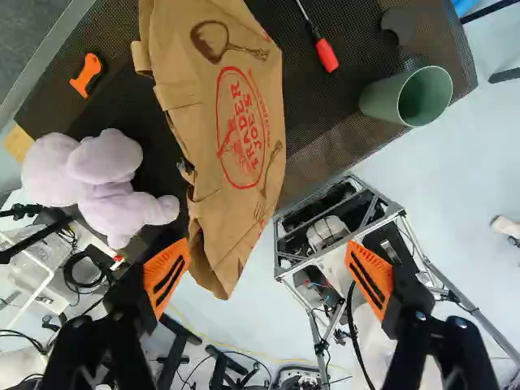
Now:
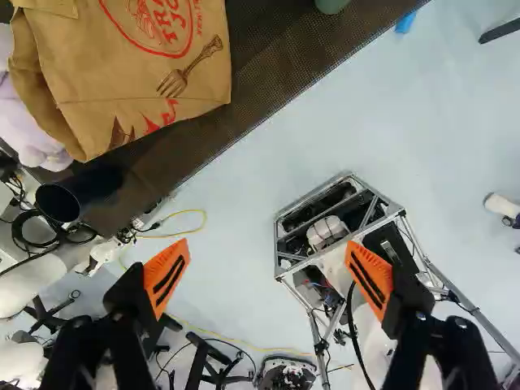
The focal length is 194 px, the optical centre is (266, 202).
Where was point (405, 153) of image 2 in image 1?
[417, 181]
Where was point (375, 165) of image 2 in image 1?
[388, 192]
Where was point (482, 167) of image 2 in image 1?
[488, 192]
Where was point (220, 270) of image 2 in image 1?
[240, 289]
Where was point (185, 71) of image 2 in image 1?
[264, 187]
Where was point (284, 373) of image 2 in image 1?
[300, 383]
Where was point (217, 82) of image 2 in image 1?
[278, 177]
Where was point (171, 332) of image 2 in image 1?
[192, 346]
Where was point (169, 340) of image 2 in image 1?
[189, 353]
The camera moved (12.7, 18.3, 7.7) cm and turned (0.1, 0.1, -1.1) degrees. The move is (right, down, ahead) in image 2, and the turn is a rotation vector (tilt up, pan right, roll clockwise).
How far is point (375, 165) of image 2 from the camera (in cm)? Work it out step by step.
Match in image 1: (388, 192)
Lens distortion: small
Corrected for the turn = (388, 192) rotated by (-0.1, -0.1, 1.1) degrees = (388, 195)
Parallax in y = 195 − 165 = 30 px
Pixels from centre = 195 − 202 = -7 px
Depth = (focal length × move down − pixels from centre × move ahead) / parallax = (194 × 18.3 − (-7) × 7.7) / 30 = (3550.2 − (-53.9)) / 30 = 3604.1 / 30 = 120.1 cm
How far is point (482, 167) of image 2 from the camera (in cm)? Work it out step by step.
Match in image 1: (488, 192)
Lens distortion: too large to triangulate
Depth by eye ≈ 118.6 cm
